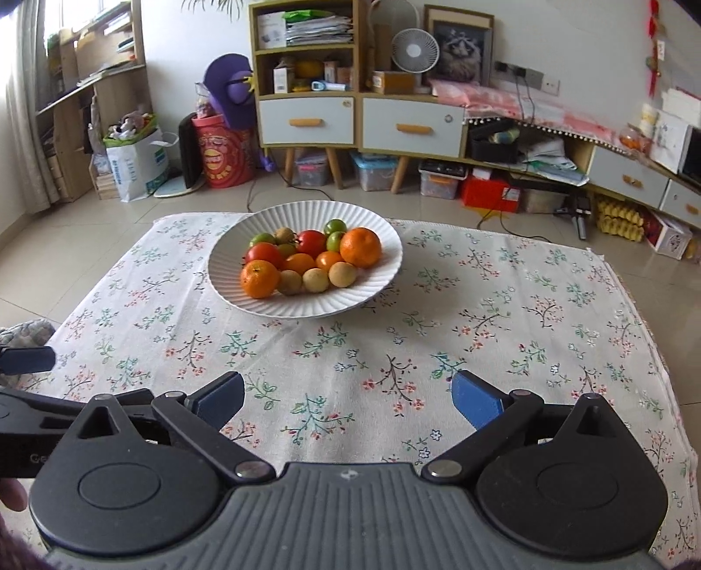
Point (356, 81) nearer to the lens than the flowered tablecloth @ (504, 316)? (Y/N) N
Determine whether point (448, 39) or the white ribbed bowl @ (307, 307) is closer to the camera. the white ribbed bowl @ (307, 307)
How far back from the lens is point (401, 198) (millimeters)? about 1206 millimeters
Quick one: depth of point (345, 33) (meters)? about 0.810 meters
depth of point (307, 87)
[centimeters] about 101.7 centimeters
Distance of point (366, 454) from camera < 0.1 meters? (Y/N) N
